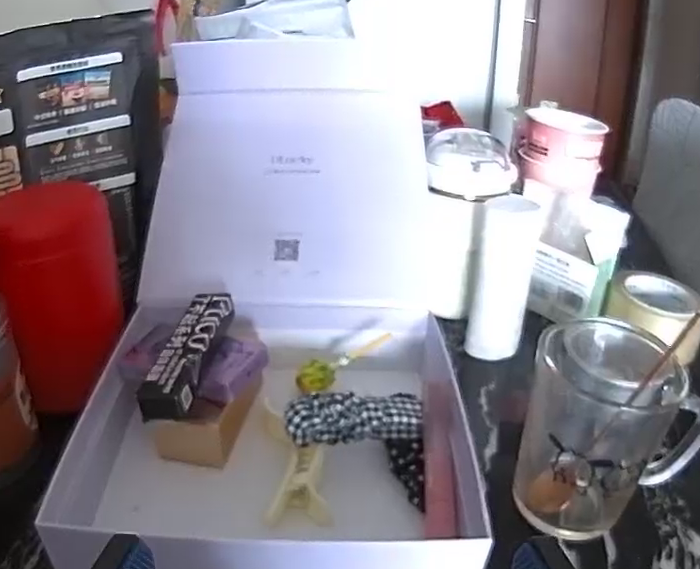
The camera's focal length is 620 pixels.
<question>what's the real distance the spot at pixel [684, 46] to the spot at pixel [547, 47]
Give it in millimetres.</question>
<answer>The spot at pixel [684, 46] and the spot at pixel [547, 47] are 971 mm apart.</answer>
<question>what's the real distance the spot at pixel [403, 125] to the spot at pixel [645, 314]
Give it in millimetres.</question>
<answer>The spot at pixel [403, 125] and the spot at pixel [645, 314] are 272 mm apart.</answer>
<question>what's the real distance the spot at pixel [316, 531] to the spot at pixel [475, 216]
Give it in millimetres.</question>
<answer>The spot at pixel [316, 531] and the spot at pixel [475, 216] are 292 mm apart.</answer>
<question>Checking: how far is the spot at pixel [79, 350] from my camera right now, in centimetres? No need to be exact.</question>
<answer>From the viewpoint of this photo, the spot at pixel [79, 350] is 40 cm away.</answer>
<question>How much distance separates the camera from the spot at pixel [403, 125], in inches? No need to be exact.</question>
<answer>The z-distance from the camera to the spot at pixel [403, 125] is 21 in.</answer>
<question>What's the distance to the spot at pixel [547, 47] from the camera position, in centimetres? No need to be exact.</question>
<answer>The spot at pixel [547, 47] has a depth from the camera of 362 cm.</answer>
